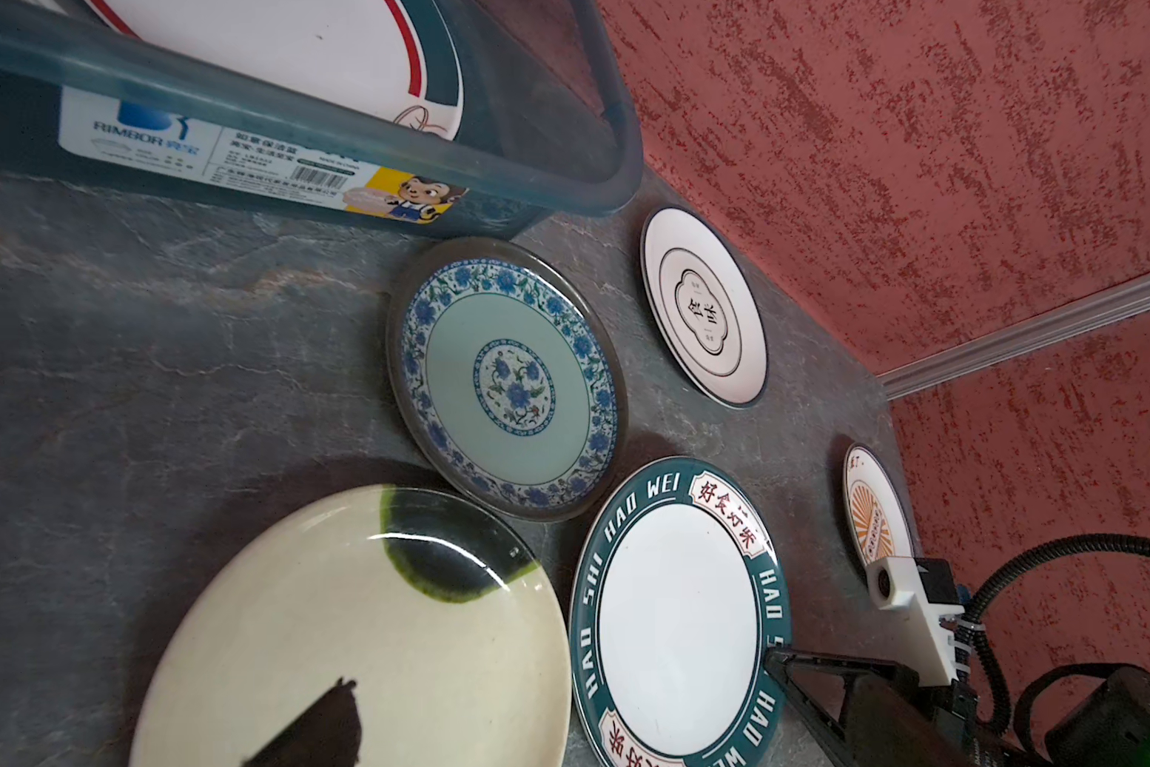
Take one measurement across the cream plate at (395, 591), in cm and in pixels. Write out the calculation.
Real span ≈ 14.9 cm
Edge pixels: (160, 663), (569, 693)
Span in pixels = √((569 − 160)² + (693 − 663)²) = 410 px
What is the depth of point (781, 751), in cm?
35.5
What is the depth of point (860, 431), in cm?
67.3
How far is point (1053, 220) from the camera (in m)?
0.57
